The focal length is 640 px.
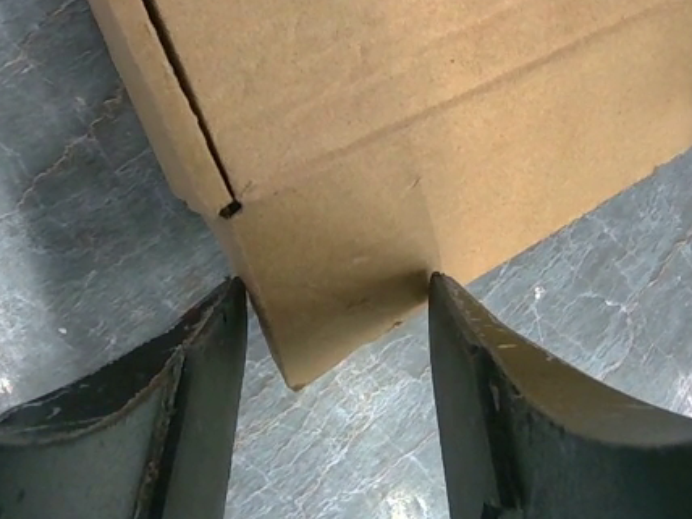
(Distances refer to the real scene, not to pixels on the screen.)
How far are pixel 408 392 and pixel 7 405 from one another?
10.9cm

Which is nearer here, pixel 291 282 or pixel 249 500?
pixel 291 282

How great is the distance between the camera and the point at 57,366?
15.6 centimetres

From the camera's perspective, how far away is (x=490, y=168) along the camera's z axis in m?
0.144

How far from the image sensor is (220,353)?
0.116 meters

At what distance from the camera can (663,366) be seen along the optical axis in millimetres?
242

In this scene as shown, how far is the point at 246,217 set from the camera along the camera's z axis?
12.1 cm

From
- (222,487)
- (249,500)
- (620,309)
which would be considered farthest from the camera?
(620,309)

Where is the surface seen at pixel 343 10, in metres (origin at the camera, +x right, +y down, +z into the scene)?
(0.000, -0.048, 0.118)

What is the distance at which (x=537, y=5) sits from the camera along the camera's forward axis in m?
0.136

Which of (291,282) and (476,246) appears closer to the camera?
(291,282)

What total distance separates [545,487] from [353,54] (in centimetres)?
8.5

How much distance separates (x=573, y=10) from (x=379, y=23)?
0.165 feet

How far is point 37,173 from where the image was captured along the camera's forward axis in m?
0.147

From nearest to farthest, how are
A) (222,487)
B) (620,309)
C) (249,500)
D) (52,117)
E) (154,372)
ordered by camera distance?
1. (154,372)
2. (222,487)
3. (52,117)
4. (249,500)
5. (620,309)

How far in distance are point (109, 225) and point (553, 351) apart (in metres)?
0.149

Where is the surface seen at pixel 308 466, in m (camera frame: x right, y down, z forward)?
(-0.011, 0.059, 0.187)

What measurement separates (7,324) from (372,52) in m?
0.105

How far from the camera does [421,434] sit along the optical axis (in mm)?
202

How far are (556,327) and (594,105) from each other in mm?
90

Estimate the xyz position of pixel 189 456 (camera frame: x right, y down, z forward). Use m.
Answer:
(-0.023, 0.029, 0.095)

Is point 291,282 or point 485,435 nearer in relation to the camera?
point 485,435

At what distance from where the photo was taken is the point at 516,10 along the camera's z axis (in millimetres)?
134
